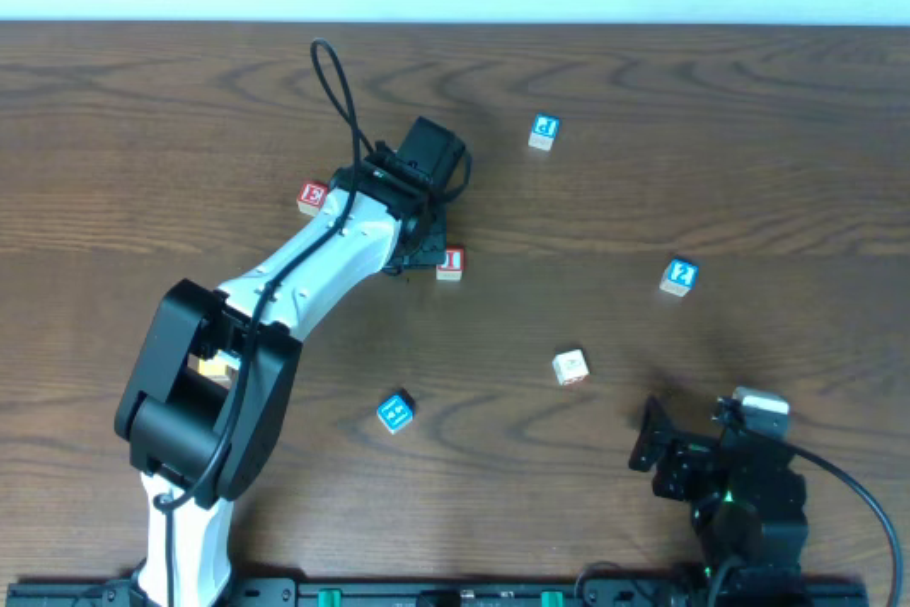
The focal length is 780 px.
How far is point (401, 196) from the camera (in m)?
0.65
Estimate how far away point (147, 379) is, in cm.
50.1
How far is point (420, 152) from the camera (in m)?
0.71
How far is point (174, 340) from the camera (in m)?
0.49
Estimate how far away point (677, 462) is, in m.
0.72
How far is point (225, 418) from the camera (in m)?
0.49
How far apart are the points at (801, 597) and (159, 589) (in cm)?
52.6
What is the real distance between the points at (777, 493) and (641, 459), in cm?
16.2
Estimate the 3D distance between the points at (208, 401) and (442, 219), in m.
0.39
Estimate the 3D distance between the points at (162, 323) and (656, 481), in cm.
49.0
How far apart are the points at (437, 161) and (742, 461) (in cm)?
36.4
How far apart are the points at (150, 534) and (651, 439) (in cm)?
44.9
